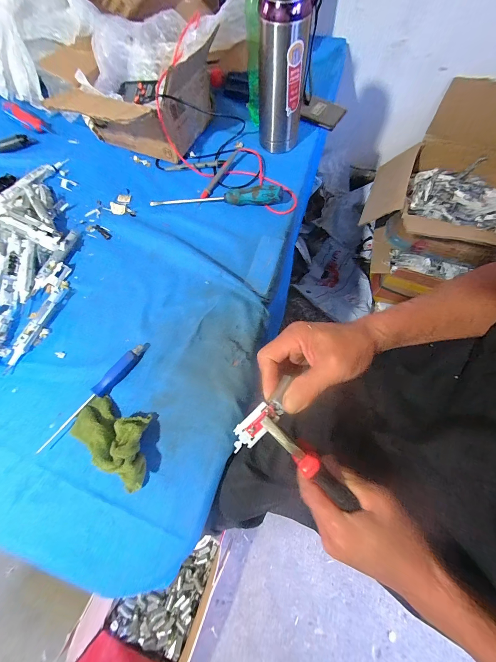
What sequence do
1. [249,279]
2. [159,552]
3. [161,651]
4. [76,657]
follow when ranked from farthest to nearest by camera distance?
[161,651]
[76,657]
[249,279]
[159,552]

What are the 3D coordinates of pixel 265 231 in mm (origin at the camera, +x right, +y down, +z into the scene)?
(31, -179, 467)

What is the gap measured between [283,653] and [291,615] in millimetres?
86

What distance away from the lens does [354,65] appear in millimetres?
678

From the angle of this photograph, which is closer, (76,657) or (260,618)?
(76,657)

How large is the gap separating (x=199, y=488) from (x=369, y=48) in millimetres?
1034

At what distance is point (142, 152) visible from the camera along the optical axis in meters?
0.53

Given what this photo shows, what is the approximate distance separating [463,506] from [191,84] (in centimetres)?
73.4

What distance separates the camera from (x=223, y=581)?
0.79 metres

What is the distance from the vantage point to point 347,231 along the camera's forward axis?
3.332ft

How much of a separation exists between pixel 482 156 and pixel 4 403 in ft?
4.21

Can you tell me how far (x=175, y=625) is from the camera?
2.363 ft

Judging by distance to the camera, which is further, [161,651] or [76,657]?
[161,651]

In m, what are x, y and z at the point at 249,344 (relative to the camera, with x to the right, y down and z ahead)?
(0.003, 0.021, 0.396)

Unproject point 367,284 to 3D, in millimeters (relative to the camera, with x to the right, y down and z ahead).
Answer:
(478, -186, 1041)

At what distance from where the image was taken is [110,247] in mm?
474

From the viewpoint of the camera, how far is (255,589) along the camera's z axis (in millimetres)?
791

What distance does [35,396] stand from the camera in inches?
15.32

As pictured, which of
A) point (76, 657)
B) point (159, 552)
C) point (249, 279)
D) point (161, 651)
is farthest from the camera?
point (161, 651)

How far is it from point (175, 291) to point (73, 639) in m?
0.93

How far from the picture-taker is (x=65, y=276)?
1.470 feet

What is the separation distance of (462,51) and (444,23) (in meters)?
0.07

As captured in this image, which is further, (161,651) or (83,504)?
(161,651)
